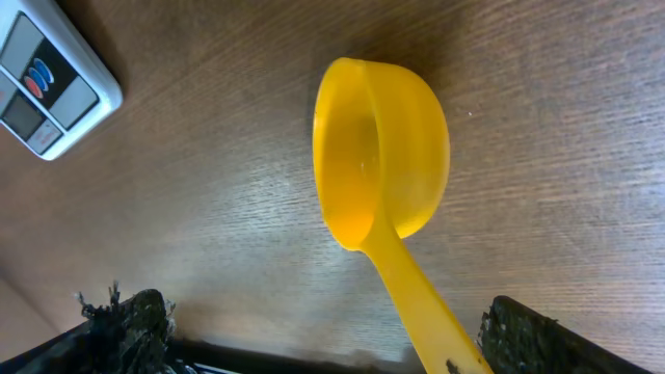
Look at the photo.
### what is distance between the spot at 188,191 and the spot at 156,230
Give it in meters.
0.084

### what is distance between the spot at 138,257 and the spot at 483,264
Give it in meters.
0.331

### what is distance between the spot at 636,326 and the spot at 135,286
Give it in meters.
0.444

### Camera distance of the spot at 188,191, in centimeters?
24.0

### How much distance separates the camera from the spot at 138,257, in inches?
13.6

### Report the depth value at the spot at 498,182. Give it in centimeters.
13.5

